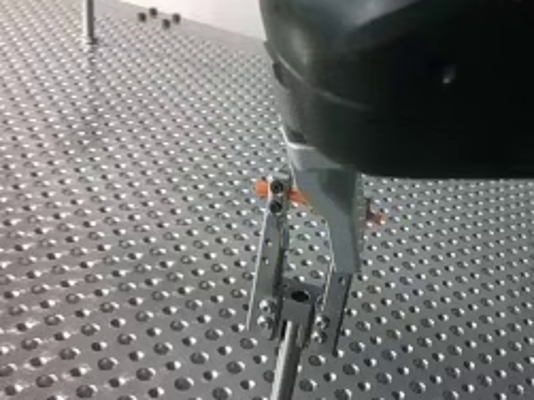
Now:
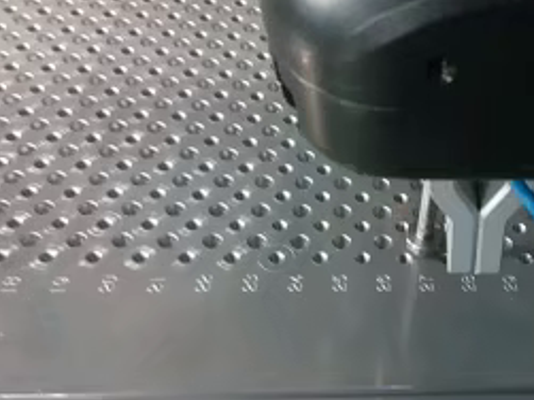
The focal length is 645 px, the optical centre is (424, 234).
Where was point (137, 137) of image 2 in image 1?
[29, 326]
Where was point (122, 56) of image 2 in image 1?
[64, 244]
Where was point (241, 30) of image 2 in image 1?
[190, 244]
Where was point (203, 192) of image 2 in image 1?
[58, 399]
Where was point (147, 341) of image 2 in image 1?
out of view
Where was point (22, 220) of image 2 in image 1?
out of view
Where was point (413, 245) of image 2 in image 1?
out of view
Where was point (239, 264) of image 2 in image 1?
out of view
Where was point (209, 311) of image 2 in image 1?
out of view
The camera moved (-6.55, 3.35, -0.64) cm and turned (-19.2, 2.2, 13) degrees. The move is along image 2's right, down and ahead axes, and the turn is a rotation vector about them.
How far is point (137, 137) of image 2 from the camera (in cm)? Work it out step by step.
Match in image 1: (29, 326)
Lens distortion: small
Corrected for the turn = (29, 326) rotated by (19.2, -2.2, -13) degrees = (7, 200)
Shift in x = 7 − 137 = -130 px
Pixels from centre = 7 − 424 = -417 px
Depth = (focal length × move right − pixels from centre × move ahead) / shift = (645 × (-6.55) − (-417) × (-0.64)) / (-130) = (-4224.75 − 266.88) / (-130) = -4491.63 / (-130) = 34.6 cm
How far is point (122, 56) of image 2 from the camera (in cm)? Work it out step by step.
Match in image 1: (64, 244)
Lens distortion: small
Corrected for the turn = (64, 244) rotated by (19.2, -2.2, -13) degrees = (6, 111)
Shift in x = 6 − 122 = -116 px
Pixels from centre = 6 − 424 = -418 px
Depth = (focal length × move right − pixels from centre × move ahead) / shift = (645 × (-6.55) − (-418) × (-0.64)) / (-116) = (-4224.75 − 267.52) / (-116) = -4492.27 / (-116) = 38.7 cm
